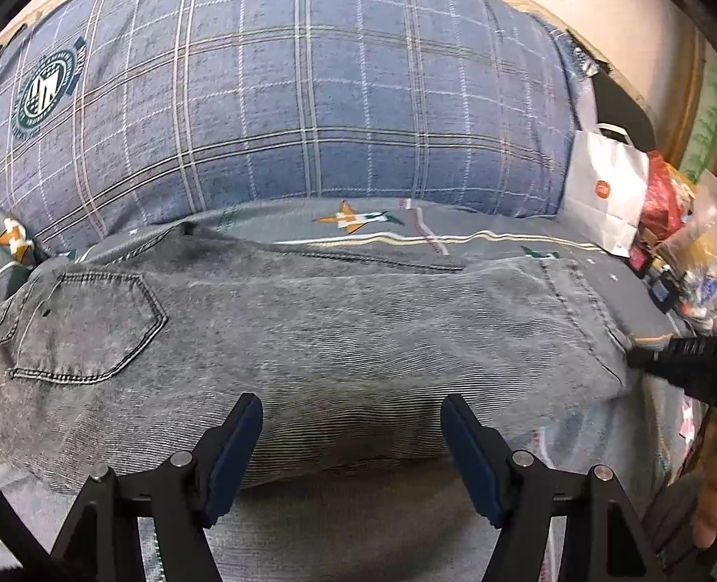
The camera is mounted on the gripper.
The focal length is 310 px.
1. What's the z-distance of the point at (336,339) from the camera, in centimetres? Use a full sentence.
The point at (336,339) sits 18.9 centimetres from the camera.
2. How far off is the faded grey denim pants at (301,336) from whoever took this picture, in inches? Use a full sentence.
Looking through the camera, the faded grey denim pants at (301,336) is about 7.5 inches away.
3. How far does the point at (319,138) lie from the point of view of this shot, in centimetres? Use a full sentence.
In camera coordinates, the point at (319,138) has a depth of 37.7 centimetres.
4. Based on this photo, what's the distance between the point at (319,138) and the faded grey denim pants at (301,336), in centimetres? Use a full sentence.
The distance of the point at (319,138) from the faded grey denim pants at (301,336) is about 30.2 centimetres.
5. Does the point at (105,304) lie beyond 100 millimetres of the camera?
Yes
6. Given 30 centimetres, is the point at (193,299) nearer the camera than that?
Yes
